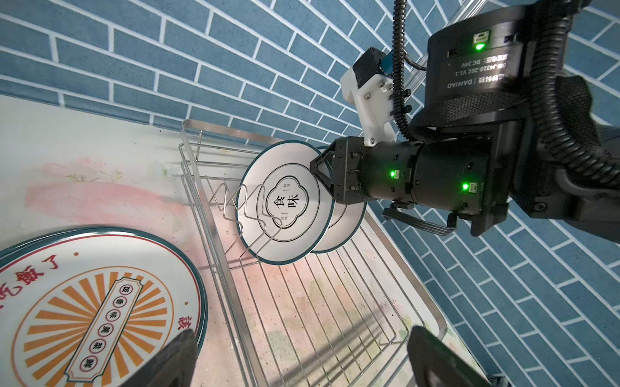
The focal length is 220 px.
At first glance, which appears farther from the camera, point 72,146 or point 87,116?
point 87,116

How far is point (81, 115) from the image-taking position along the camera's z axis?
0.352 meters

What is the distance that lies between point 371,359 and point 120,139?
54.5cm

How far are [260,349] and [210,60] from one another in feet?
1.537

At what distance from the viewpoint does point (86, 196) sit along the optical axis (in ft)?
0.943

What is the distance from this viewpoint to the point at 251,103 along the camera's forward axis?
0.510 meters

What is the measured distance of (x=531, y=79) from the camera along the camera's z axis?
118 millimetres

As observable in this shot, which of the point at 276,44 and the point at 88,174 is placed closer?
the point at 88,174

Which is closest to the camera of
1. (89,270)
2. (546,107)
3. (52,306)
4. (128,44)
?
(546,107)

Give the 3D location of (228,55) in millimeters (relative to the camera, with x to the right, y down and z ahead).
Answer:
(-141, -280, 417)

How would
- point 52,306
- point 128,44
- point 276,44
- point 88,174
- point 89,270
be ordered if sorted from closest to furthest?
point 52,306 < point 89,270 < point 88,174 < point 128,44 < point 276,44

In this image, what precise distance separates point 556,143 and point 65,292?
0.389 m

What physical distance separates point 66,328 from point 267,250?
21.5cm

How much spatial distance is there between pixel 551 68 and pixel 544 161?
44 millimetres

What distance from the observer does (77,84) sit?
1.167 feet

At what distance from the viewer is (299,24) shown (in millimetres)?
431

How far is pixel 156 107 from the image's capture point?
0.430 m

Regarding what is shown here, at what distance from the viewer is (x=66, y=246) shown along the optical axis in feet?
0.744

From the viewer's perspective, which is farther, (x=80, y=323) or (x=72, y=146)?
(x=72, y=146)

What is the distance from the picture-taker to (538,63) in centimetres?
11.4

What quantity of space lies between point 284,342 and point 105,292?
0.716 ft

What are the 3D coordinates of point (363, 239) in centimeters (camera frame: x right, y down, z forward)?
(16.3, 6.9, 57.6)

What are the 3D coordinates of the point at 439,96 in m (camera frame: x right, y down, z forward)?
(0.083, -0.065, 0.131)
